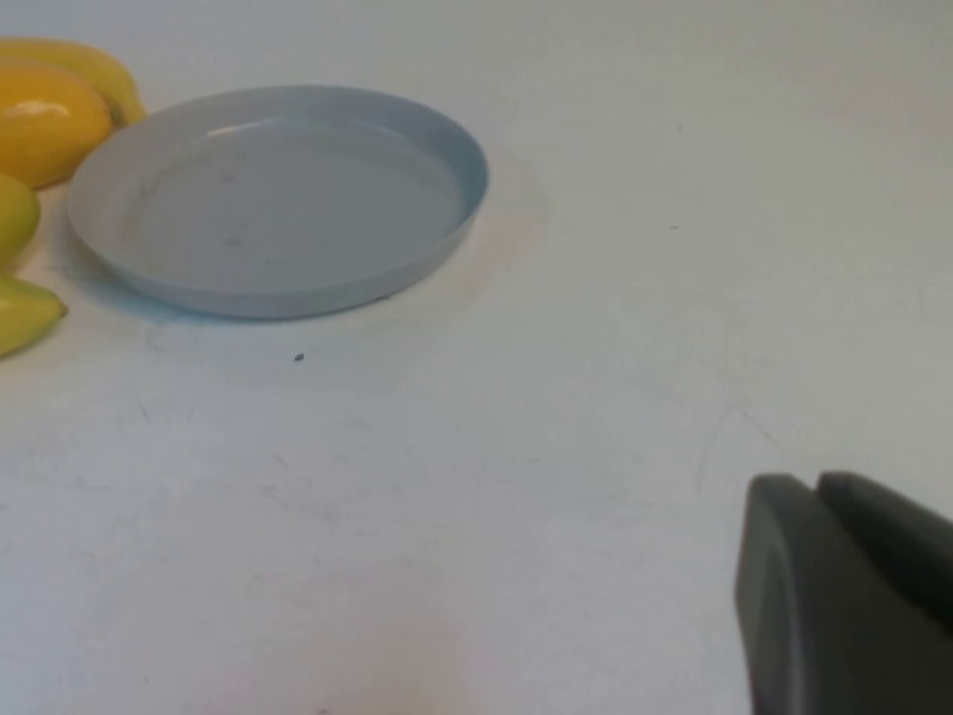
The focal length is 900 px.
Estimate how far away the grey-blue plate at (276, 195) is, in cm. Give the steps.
Real span ≈ 18.8 cm
Edge pixels: (66, 202), (481, 202)
Apparent span = 481 − 66 = 415 px
Depth = focal length × real span ÷ apparent span = 900 × 18.8 ÷ 415 = 40.8 cm
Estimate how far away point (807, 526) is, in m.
0.099
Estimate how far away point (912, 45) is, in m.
0.618
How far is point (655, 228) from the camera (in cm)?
43.7
